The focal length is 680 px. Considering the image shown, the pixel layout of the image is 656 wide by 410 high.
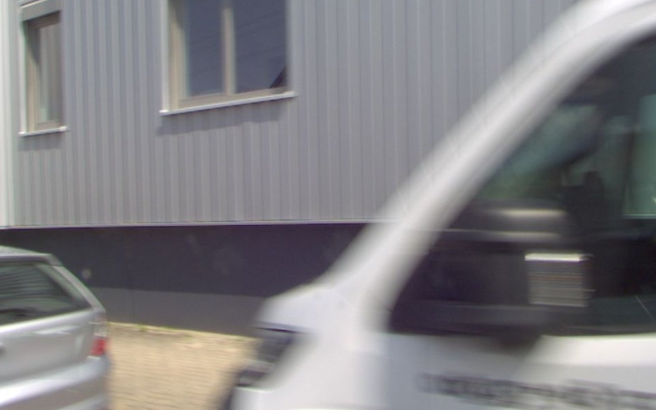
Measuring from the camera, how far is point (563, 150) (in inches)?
66.2

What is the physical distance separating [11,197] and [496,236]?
9.74m

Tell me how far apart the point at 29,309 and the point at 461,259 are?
317 centimetres

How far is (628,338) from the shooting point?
10.8 feet

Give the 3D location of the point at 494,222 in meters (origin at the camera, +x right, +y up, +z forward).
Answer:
(0.40, -0.04, 1.65)

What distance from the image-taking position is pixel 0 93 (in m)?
9.90

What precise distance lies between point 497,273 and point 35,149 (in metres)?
9.25

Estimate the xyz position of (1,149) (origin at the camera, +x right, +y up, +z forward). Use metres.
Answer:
(-4.86, 0.79, 9.88)

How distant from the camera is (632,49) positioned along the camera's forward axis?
1639 mm

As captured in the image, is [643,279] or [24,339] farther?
[24,339]

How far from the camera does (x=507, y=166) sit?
1.80 metres

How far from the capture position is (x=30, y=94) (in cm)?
972

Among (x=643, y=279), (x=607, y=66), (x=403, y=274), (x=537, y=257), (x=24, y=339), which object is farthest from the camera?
(x=24, y=339)

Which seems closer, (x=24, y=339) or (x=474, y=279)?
(x=474, y=279)

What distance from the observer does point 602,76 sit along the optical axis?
1677 millimetres

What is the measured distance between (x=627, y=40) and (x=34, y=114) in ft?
31.5

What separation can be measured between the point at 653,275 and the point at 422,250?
1961 mm

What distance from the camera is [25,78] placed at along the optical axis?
9.75 meters

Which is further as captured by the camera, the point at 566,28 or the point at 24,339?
the point at 24,339

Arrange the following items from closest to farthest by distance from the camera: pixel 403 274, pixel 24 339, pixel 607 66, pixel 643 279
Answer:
pixel 607 66 < pixel 403 274 < pixel 643 279 < pixel 24 339

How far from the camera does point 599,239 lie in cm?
162

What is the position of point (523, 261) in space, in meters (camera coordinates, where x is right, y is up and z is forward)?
(0.44, -0.13, 1.54)

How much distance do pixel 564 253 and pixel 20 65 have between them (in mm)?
9742
